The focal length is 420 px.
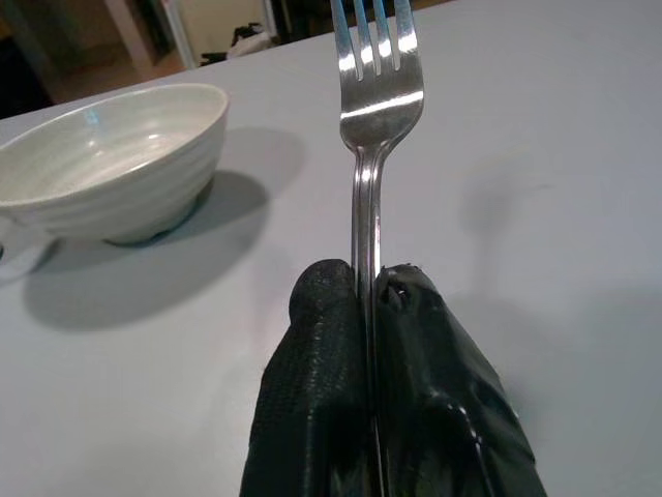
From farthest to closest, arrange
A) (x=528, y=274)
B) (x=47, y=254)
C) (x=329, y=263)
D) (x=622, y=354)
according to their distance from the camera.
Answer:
1. (x=47, y=254)
2. (x=528, y=274)
3. (x=622, y=354)
4. (x=329, y=263)

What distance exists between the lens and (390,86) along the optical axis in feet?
0.402

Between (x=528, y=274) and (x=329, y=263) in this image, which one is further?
(x=528, y=274)

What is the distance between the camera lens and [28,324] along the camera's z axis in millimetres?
232

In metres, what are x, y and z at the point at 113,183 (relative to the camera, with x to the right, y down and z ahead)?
(-0.104, -0.031, 0.198)

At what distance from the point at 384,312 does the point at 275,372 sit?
0.024 m

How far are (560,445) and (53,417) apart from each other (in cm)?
19.8

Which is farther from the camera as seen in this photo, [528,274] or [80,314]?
[80,314]

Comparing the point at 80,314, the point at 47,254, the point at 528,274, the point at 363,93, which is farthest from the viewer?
the point at 47,254

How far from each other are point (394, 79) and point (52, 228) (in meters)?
0.192

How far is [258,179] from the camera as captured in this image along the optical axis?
30.4 centimetres

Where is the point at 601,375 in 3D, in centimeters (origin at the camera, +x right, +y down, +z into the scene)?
(9.4, 4.4, 14.9)

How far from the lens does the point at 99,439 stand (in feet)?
0.552

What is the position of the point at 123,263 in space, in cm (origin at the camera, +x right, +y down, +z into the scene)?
(-12.9, 0.8, 25.8)

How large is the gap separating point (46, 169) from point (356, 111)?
26.2 centimetres

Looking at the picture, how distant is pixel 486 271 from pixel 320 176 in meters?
0.140

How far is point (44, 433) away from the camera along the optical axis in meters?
0.176

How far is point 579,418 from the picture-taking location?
0.456 ft

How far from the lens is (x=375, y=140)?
0.119m

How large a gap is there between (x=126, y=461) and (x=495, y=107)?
1.049ft

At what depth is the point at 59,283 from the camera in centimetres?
25.6

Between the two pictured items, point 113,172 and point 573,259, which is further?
point 113,172

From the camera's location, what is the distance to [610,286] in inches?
6.94
